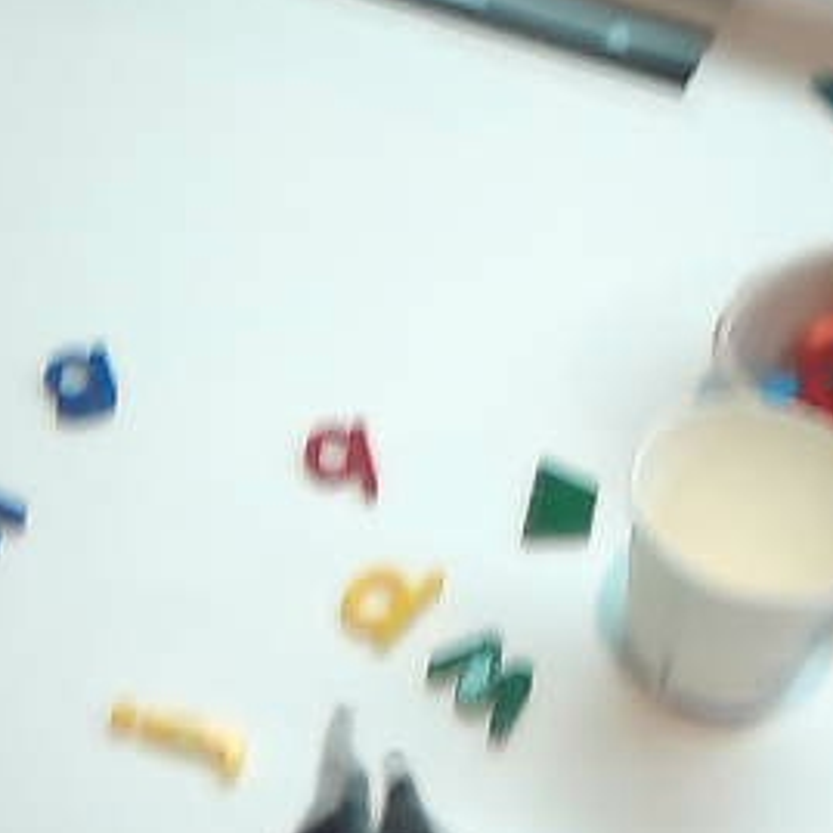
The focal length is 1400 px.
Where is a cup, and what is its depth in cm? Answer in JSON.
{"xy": [763, 503], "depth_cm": 43.4}
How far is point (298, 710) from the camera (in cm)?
42.1
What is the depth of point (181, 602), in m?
0.444
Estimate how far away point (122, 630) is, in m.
0.435
